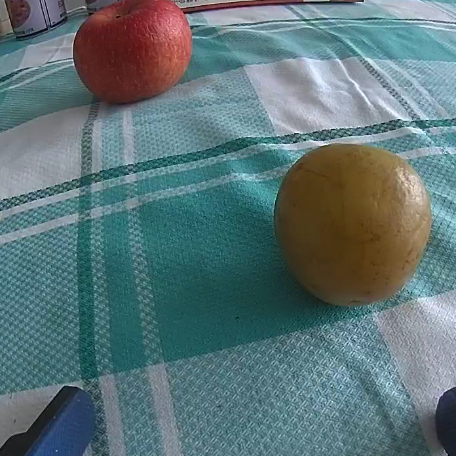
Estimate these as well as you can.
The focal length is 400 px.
Operator: On screen, must the yellow-green fruit seen at (354, 218) move down or up to reach the red apple?
Robot: up
Operator: If the yellow-green fruit seen at (354, 218) were picked up and set down at the red apple, which way would it have moved across the image: left or right?
Robot: left
Operator: The yellow-green fruit seen at (354, 218) stays put while the red apple is moved to it. Is that move closer to the camera or farther from the camera?
Robot: closer
Operator: Would the yellow-green fruit seen at (354, 218) turn out narrow enough for fingers spreading to 10 centimetres? Write 1 for yes and 0 for no.
Robot: 1
